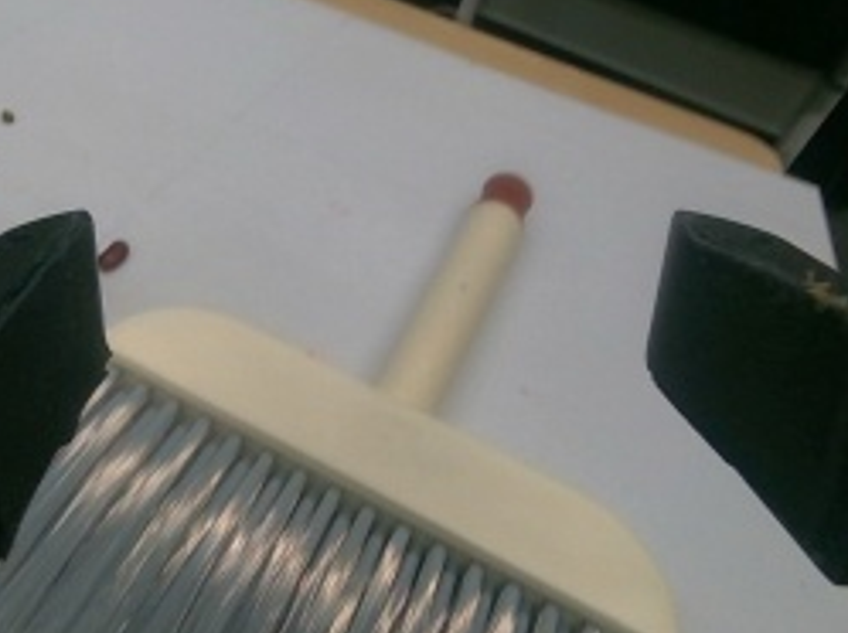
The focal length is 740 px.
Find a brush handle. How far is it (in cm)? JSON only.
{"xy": [424, 362], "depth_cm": 24.7}
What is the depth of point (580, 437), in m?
0.242
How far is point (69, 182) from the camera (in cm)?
28.2
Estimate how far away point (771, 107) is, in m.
1.598
